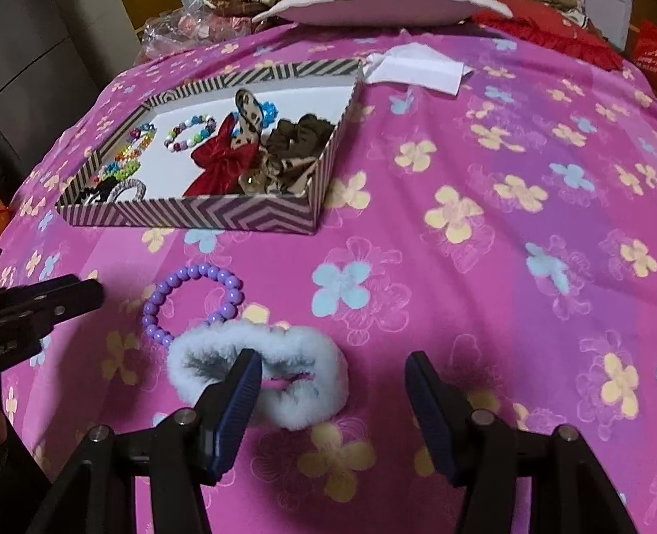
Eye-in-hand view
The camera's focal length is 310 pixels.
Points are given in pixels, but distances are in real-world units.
### How far is pixel (254, 505) located from pixel (499, 298)?
approx 0.172 m

### is the camera less than 0.4 m away from pixel (425, 73)
Yes

### Which is more close to camera, pixel (456, 245) or pixel (254, 505)?
Looks like pixel (254, 505).

### From the camera's point of view, which is nearer: pixel (374, 299) or pixel (162, 215)?
Should be pixel (374, 299).

### what is distance between pixel (482, 134) and pixel (162, 215)
I'd say 0.287 m.

### From the camera's viewpoint, is pixel (482, 134) closer in than pixel (499, 298)?
No

